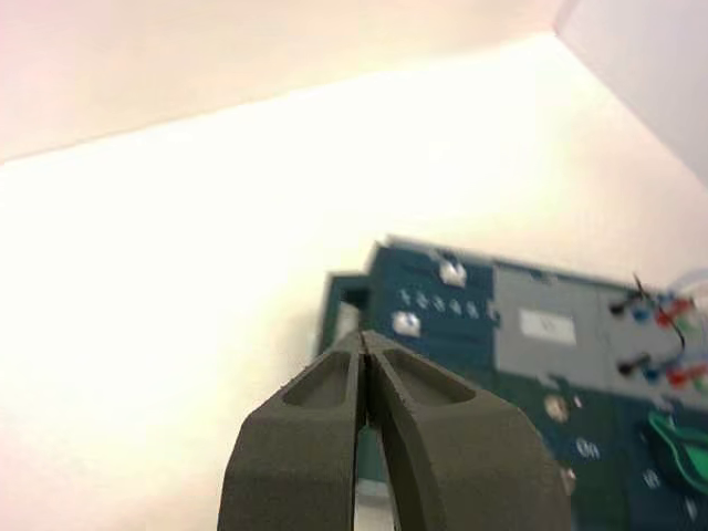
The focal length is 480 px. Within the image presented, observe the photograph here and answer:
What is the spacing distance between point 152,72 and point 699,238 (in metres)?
0.706

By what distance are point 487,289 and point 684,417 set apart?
0.606 ft

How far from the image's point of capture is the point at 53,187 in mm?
506

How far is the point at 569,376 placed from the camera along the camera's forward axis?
0.407m

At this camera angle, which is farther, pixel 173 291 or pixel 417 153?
pixel 417 153

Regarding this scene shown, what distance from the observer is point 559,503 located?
0.071 m

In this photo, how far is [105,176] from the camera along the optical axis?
0.526m

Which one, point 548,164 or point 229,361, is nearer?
point 229,361

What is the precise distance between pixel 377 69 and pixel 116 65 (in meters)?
0.347

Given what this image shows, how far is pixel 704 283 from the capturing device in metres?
0.600

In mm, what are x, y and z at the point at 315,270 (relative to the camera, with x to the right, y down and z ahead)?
(-42, 5, 514)

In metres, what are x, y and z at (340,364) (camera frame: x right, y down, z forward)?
(-0.003, 0.023, 0.110)

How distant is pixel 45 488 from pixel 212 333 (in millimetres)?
180

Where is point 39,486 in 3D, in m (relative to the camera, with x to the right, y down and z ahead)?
(-0.250, 0.176, 0.364)

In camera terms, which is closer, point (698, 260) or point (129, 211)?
point (129, 211)

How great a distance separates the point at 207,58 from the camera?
53.1 centimetres

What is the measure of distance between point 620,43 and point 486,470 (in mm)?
858

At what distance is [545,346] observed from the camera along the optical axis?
419 millimetres

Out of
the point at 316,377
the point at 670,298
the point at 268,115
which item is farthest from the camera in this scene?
the point at 268,115

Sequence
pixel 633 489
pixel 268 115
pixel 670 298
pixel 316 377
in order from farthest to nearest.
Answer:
pixel 268 115 → pixel 670 298 → pixel 633 489 → pixel 316 377

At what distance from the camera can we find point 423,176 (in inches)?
24.11

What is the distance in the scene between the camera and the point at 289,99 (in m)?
0.642

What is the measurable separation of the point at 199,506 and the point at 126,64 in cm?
43.7
